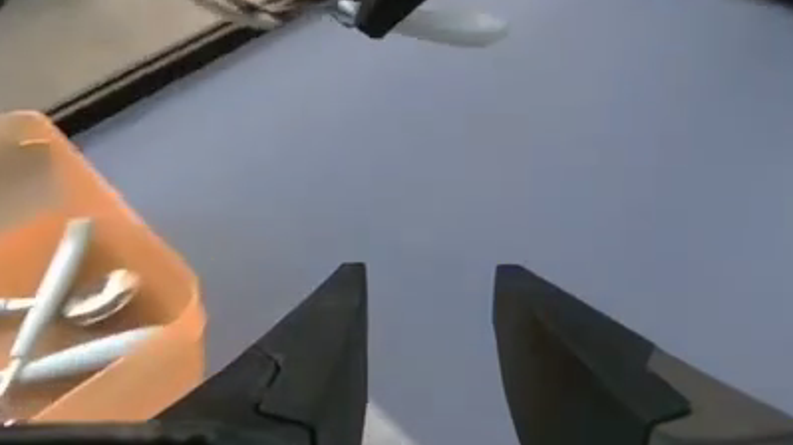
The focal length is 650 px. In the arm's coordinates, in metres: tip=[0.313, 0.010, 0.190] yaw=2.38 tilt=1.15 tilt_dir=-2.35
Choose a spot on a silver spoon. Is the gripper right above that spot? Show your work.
Silver spoon: pixel (98, 300)
Where the gripper would land: below the image
Gap right in the image ≈ -0.150 m
Gap up in the image ≈ 0.132 m
Image right, in the arm's axes = (cos(yaw), sin(yaw)) = (cos(2.38), sin(2.38)) = (-0.724, 0.690)
Image up, in the arm's axes = (-sin(yaw), cos(yaw)) = (-0.690, -0.724)
Move = gap right × image right + gap up × image up = -0.150 × (-0.724, 0.690) + 0.132 × (-0.690, -0.724) = (0.018, -0.199) m
Goal = tip + move = (0.313, 0.010) + (0.018, -0.199) = (0.331, -0.189) m
Length of the move = √(0.018² + (-0.199)²) = 0.200 m
Lined up (within 0.02 m)? 0.200 ≥ 0.02, so no
